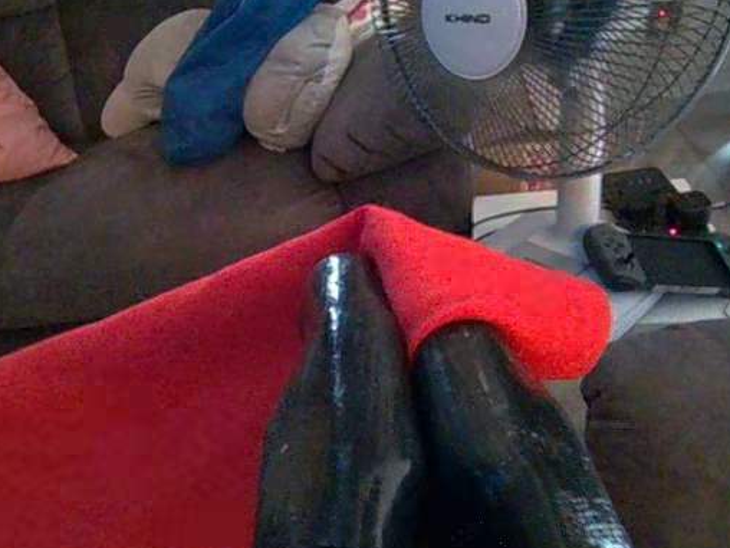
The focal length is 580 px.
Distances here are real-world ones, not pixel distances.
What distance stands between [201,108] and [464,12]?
0.62m

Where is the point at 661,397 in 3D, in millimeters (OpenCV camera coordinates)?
(186, 78, 369)

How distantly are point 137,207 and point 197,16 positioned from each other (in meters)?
0.44

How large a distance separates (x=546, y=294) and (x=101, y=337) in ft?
0.28

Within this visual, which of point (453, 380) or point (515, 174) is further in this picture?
point (515, 174)

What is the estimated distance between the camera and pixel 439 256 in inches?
3.26

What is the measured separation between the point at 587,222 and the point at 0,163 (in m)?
1.15

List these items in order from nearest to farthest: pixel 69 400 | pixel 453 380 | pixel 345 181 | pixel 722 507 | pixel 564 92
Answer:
1. pixel 453 380
2. pixel 69 400
3. pixel 722 507
4. pixel 564 92
5. pixel 345 181

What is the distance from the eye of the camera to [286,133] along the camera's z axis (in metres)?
0.99

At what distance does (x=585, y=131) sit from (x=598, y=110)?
2.2 centimetres

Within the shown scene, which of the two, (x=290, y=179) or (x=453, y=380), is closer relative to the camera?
(x=453, y=380)

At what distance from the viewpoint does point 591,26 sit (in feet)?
1.64

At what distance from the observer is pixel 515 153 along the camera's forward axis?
0.58 meters

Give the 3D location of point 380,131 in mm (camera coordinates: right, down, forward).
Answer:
(21, -210, 858)

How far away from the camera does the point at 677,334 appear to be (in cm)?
40.9

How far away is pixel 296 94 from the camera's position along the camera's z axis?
3.127 feet

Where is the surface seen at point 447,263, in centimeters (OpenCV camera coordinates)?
(1.1, -0.1, 8.1)

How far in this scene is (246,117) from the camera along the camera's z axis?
1006 mm

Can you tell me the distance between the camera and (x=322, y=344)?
65 mm

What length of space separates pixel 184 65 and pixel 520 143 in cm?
65.8

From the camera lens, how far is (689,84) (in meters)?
0.45

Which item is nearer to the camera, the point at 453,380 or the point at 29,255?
the point at 453,380

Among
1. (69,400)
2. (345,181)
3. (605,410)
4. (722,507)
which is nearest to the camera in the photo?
(69,400)
